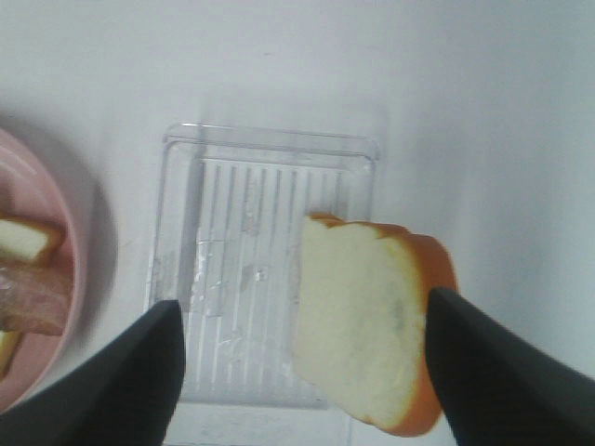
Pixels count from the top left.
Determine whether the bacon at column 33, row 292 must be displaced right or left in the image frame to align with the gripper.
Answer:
right
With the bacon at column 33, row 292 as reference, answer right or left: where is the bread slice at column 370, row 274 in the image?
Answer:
right
